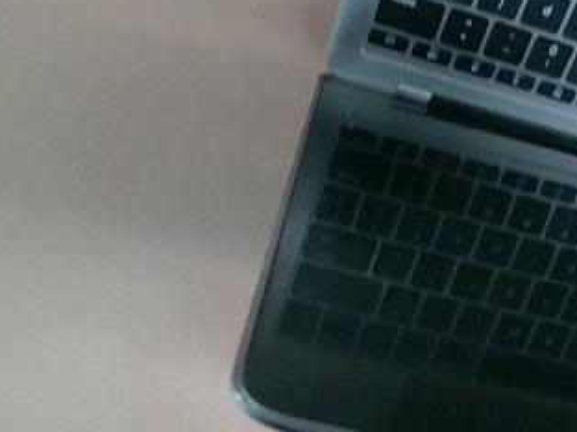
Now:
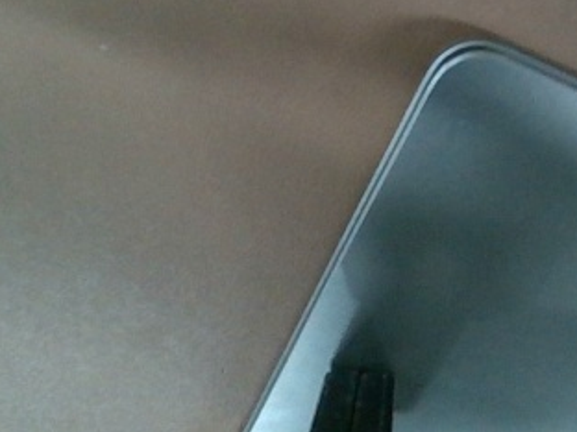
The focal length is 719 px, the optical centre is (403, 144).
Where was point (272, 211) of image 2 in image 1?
out of view
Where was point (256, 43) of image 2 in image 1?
out of view
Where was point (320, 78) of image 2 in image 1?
out of view
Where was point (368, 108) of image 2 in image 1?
out of view
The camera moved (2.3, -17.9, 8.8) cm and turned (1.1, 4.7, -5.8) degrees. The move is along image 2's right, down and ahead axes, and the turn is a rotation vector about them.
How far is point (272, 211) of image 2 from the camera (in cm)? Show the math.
Match in image 1: out of view, so can't triangulate
Depth ≈ 15.1 cm
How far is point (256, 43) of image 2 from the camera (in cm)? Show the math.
Match in image 1: out of view, so can't triangulate
Depth ≈ 13.4 cm
